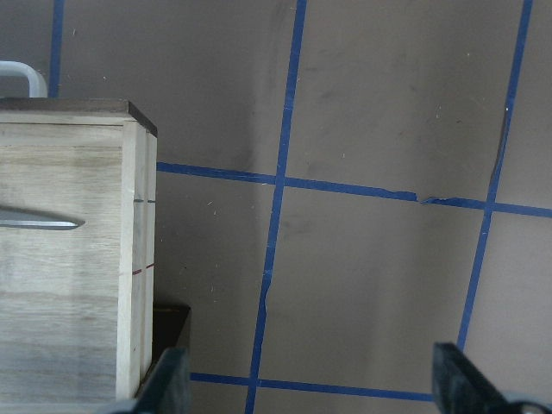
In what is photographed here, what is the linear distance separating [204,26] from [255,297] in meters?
0.297

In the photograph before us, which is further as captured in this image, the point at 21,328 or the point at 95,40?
the point at 95,40

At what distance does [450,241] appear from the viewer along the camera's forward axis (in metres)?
0.456

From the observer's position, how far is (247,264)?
450 mm

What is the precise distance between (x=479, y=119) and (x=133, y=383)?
422 millimetres

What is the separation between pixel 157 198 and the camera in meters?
0.437

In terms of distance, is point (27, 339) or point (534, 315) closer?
point (27, 339)

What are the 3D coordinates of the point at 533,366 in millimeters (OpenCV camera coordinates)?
(309, 194, 482)

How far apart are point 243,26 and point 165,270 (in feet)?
0.902

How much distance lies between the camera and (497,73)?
0.431 m

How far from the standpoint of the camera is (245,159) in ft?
1.423

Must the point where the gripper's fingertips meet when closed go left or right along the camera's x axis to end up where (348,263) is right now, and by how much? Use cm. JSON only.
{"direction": "right", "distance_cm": 6.8}

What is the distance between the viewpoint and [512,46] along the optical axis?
16.82 inches

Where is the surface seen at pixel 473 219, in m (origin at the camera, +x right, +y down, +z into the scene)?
(0.221, 0.014, 0.453)

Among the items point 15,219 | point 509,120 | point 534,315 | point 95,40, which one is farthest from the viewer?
point 534,315

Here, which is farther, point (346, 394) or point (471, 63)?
point (346, 394)

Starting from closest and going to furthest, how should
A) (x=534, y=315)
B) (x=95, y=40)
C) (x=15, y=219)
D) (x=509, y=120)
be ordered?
(x=15, y=219)
(x=95, y=40)
(x=509, y=120)
(x=534, y=315)

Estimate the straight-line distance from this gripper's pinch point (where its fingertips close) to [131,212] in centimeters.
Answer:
17.6

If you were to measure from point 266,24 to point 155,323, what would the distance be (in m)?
0.330

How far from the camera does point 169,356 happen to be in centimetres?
13.6

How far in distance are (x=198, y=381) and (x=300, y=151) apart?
11.43 inches

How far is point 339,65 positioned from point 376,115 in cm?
6.5

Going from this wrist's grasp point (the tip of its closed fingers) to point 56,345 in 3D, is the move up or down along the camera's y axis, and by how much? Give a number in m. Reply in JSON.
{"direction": "down", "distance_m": 0.055}

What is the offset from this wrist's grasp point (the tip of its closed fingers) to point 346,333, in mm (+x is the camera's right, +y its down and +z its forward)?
(68, 89, 306)

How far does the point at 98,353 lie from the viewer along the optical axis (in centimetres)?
32.7

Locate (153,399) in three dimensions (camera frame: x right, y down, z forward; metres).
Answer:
(-0.034, 0.053, 0.111)

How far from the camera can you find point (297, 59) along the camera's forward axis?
42.1cm
